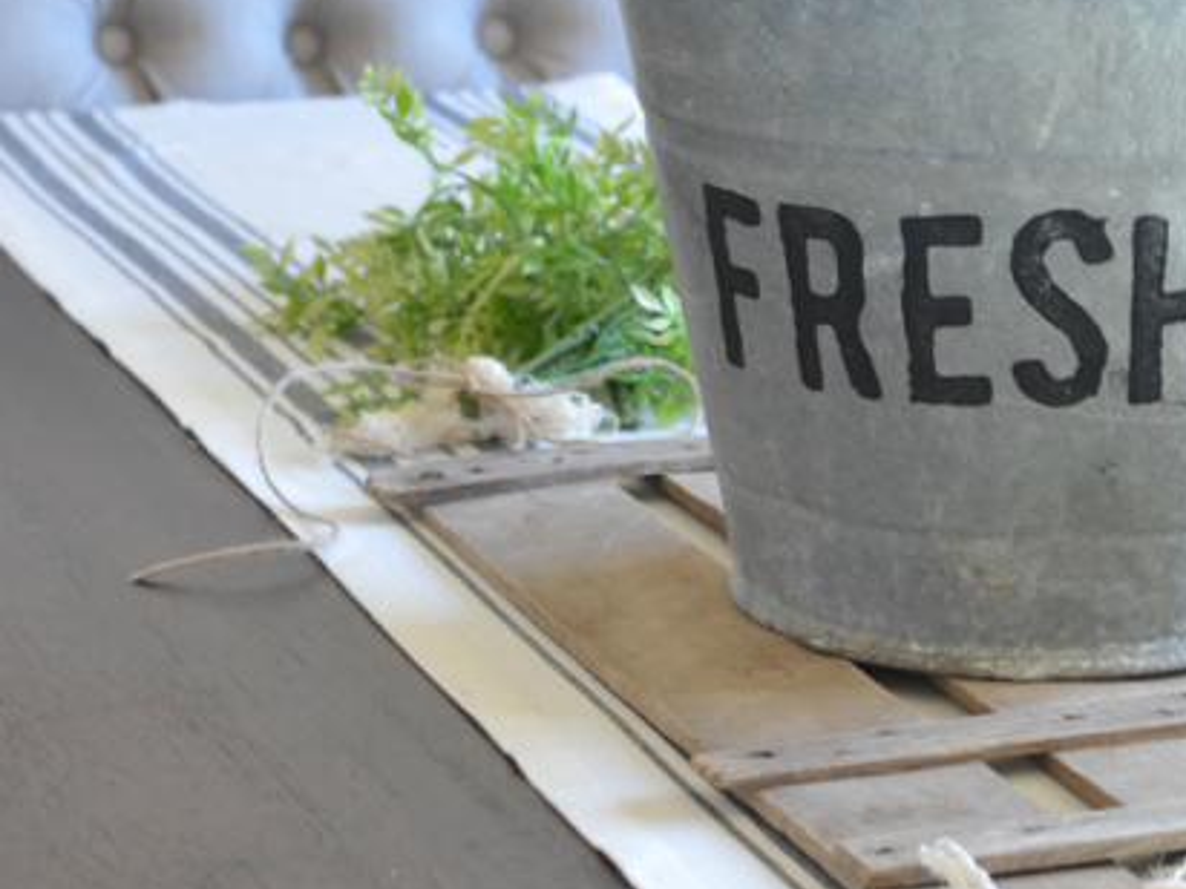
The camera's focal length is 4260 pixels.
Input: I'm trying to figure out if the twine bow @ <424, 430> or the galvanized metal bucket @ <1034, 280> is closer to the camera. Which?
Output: the galvanized metal bucket
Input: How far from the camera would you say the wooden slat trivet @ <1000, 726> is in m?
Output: 1.21 m
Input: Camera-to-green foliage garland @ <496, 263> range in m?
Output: 1.54 m
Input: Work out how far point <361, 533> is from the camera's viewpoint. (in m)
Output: 1.38 m
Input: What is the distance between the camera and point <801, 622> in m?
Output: 1.28 m
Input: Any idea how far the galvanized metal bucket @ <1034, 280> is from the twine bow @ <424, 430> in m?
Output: 0.32 m
